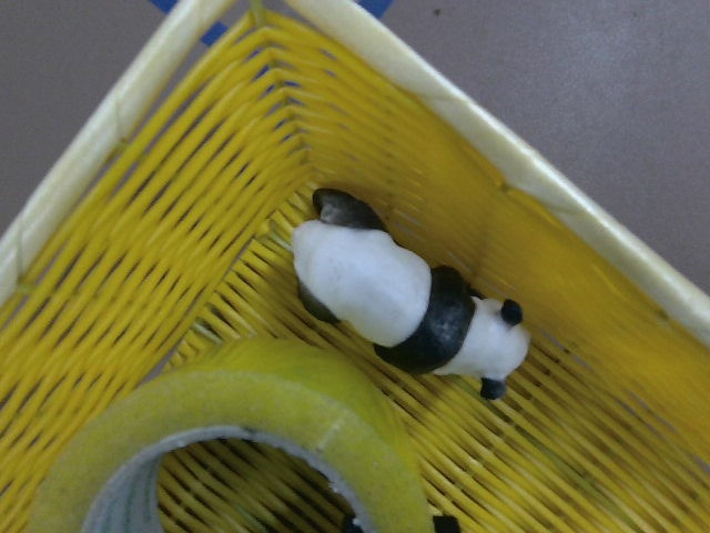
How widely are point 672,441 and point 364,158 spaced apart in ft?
0.479

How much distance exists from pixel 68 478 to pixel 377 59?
12.0 centimetres

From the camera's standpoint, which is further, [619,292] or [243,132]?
[243,132]

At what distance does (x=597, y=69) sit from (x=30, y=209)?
19.1 cm

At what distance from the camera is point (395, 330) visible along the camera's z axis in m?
0.144

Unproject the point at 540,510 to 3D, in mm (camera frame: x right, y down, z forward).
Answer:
(67, 89, 185)

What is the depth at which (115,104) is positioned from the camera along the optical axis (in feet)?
0.421

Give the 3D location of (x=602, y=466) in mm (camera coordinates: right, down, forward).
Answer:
(89, 73, 184)

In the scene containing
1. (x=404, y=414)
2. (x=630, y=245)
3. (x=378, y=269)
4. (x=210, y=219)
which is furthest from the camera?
(x=404, y=414)

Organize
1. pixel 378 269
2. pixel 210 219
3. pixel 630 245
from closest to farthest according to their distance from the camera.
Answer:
pixel 630 245 < pixel 378 269 < pixel 210 219

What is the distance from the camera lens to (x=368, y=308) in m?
0.144

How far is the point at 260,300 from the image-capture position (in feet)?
0.613

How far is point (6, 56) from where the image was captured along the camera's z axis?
19.4 centimetres

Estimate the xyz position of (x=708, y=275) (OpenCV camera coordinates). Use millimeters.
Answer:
(132, 4, 191)

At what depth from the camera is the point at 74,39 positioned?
0.194m

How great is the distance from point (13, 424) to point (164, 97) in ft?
0.354

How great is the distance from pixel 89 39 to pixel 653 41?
21.2cm

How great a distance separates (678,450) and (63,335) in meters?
0.207

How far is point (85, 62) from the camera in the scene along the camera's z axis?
0.194m

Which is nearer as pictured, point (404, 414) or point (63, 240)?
point (63, 240)

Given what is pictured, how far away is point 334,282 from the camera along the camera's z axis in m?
0.145

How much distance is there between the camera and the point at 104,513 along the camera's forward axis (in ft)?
0.380

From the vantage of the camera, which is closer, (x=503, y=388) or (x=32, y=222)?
(x=32, y=222)
